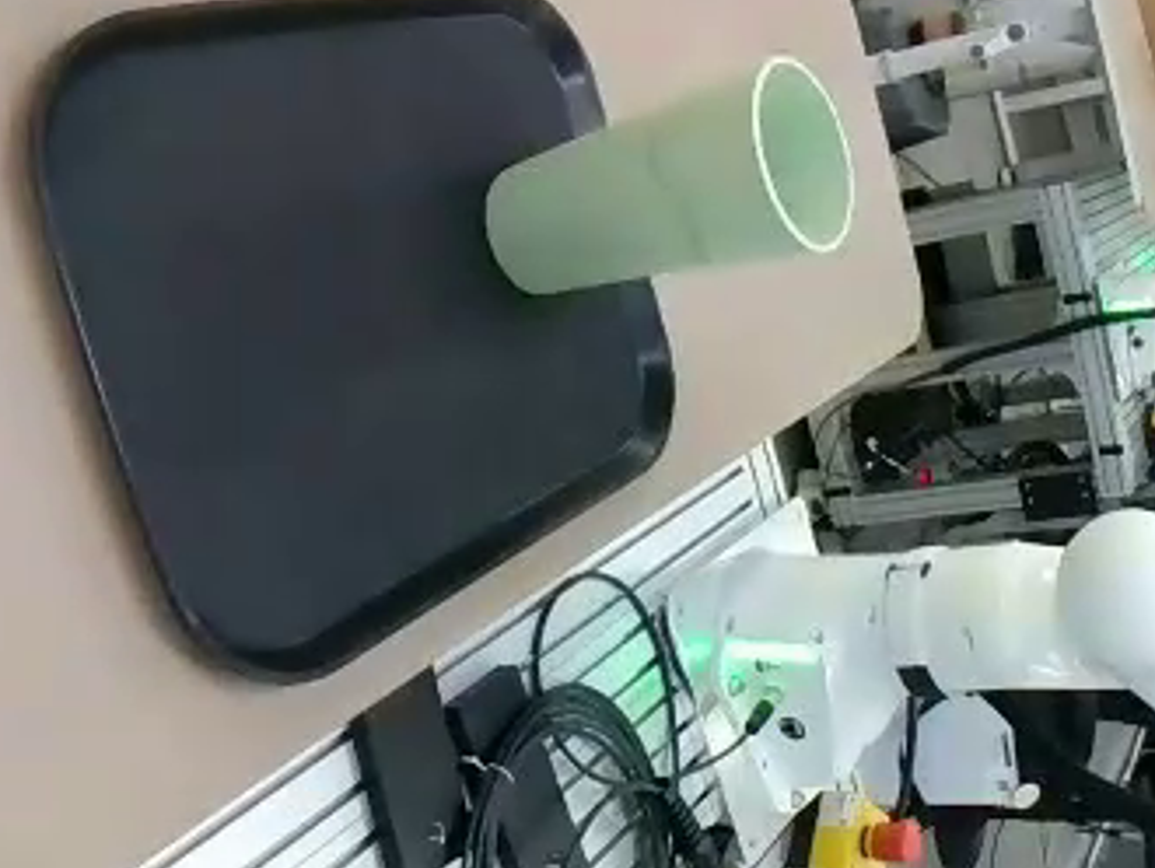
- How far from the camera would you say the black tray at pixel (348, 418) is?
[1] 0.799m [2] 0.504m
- 2
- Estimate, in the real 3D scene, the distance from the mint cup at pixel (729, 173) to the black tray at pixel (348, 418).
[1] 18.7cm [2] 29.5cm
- 1
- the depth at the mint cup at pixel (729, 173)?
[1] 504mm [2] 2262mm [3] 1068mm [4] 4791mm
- 1
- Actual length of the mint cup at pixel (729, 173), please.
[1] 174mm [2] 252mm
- 1
